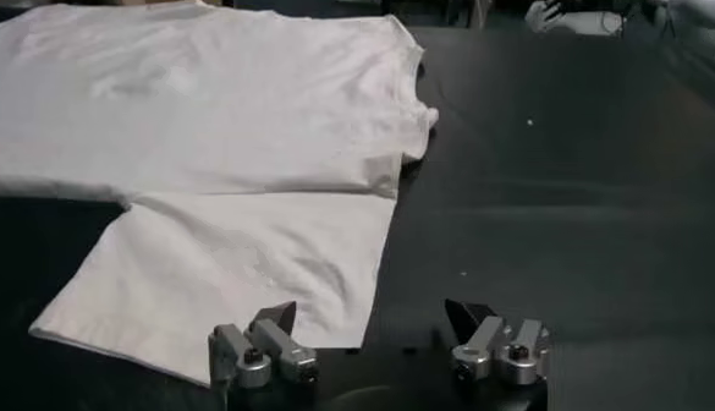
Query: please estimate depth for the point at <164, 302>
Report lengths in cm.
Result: approx. 24.0 centimeters
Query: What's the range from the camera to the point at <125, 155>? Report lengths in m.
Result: approx. 0.342 meters
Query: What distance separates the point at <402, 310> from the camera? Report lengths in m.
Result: approx. 0.243 meters
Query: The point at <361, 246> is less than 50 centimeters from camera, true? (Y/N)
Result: Y
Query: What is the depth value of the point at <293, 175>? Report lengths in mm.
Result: approx. 326 millimeters
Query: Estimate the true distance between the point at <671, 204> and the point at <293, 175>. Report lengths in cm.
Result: approx. 30.1 centimeters
